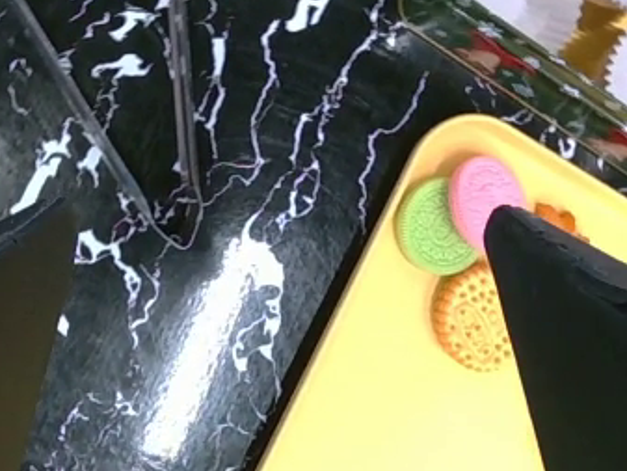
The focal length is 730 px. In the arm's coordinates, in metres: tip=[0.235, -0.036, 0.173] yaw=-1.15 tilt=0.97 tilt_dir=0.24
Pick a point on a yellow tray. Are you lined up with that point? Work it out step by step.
Yellow tray: at (402, 449)
Spot straight below the gripper: (183, 211)
Gap right in the picture ≈ 0.101 m
Gap up in the picture ≈ -0.107 m
Picture right, in the arm's axes = (cos(yaw), sin(yaw)) = (cos(-1.15), sin(-1.15)) = (0.408, -0.913)
Picture up, in the arm's axes = (-sin(yaw), cos(yaw)) = (0.913, 0.408)
Move = gap right × picture right + gap up × picture up = 0.101 × (0.408, -0.913) + (-0.107) × (0.913, 0.408) = (-0.056, -0.136) m
Target = tip + move = (0.235, -0.036) + (-0.056, -0.136) = (0.179, -0.172) m
Distance to move = √((-0.056)² + (-0.136)²) = 0.147 m
Lined up (within 0.02 m)? 0.147 ≥ 0.02, so no
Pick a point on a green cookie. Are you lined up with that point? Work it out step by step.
Green cookie: at (430, 241)
Spot straight below the gripper: (183, 211)
Gap right in the picture ≈ 0.109 m
Gap up in the picture ≈ -0.013 m
Picture right, in the arm's axes = (cos(yaw), sin(yaw)) = (cos(-1.15), sin(-1.15)) = (0.408, -0.913)
Picture up, in the arm's axes = (-sin(yaw), cos(yaw)) = (0.913, 0.408)
Move = gap right × picture right + gap up × picture up = 0.109 × (0.408, -0.913) + (-0.013) × (0.913, 0.408) = (0.033, -0.105) m
Target = tip + move = (0.235, -0.036) + (0.033, -0.105) = (0.268, -0.141) m
Distance to move = √(0.033² + (-0.105)²) = 0.110 m
Lined up (within 0.02 m)? 0.110 ≥ 0.02, so no
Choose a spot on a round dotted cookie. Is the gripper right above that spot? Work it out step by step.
Round dotted cookie: at (467, 313)
Spot straight below the gripper: (183, 211)
Gap right in the picture ≈ 0.127 m
Gap up in the picture ≈ -0.045 m
Picture right, in the arm's axes = (cos(yaw), sin(yaw)) = (cos(-1.15), sin(-1.15)) = (0.408, -0.913)
Picture up, in the arm's axes = (-sin(yaw), cos(yaw)) = (0.913, 0.408)
Move = gap right × picture right + gap up × picture up = 0.127 × (0.408, -0.913) + (-0.045) × (0.913, 0.408) = (0.011, -0.134) m
Target = tip + move = (0.235, -0.036) + (0.011, -0.134) = (0.246, -0.170) m
Distance to move = √(0.011² + (-0.134)²) = 0.134 m
Lined up (within 0.02 m)? 0.134 ≥ 0.02, so no
